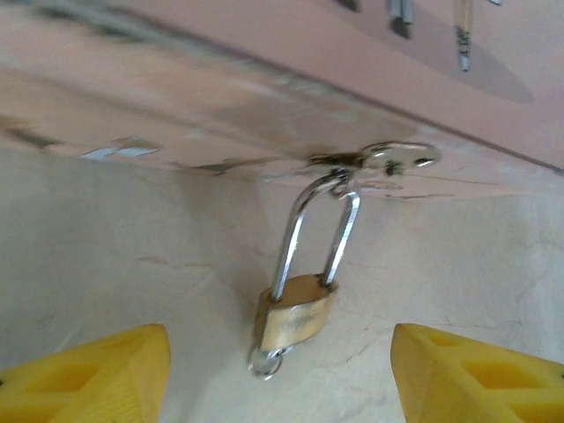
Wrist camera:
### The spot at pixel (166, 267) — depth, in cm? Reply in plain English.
About 12.4 cm.

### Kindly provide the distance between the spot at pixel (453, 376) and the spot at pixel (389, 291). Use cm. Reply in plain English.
Around 12.8 cm, point to point.

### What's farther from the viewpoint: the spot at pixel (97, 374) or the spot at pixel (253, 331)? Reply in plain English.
My answer is the spot at pixel (253, 331).

